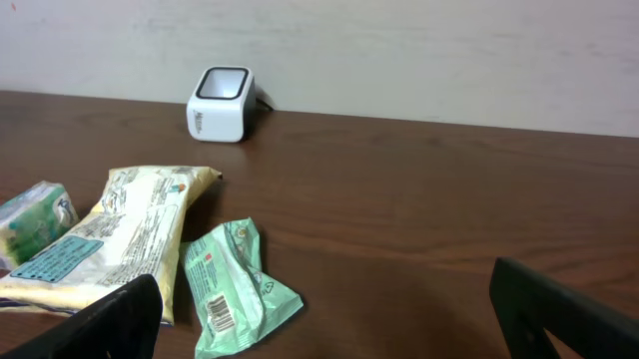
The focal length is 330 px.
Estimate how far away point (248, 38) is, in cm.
54.1
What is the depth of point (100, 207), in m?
0.328
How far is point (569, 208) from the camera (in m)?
0.365
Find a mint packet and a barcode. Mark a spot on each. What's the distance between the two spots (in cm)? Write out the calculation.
Mint packet: pixel (245, 303), depth ≈ 22.9 cm
Barcode: pixel (218, 310), depth ≈ 22.6 cm
Difference across the image ≈ 1.9 cm
Depth difference = 22.9 − 22.6 = 0.3 cm
Straight-line distance = √(difference across the image² + depth difference²) = √(1.9² + 0.3²) = 1.9 cm
